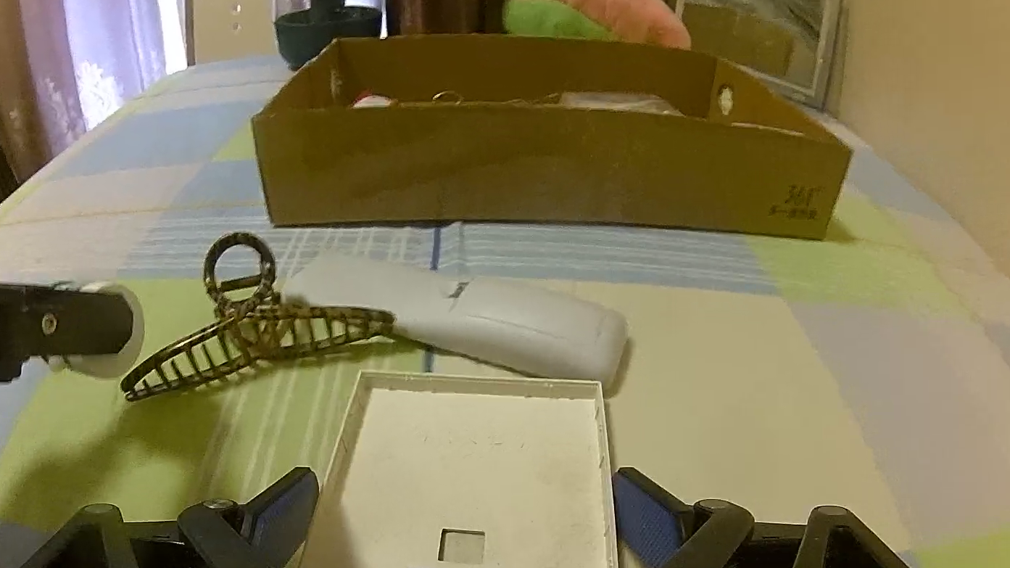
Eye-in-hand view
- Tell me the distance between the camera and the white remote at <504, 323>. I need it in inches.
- 7.8 inches
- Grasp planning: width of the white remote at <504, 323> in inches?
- 1.1 inches
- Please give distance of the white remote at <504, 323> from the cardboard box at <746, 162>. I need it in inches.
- 6.8 inches
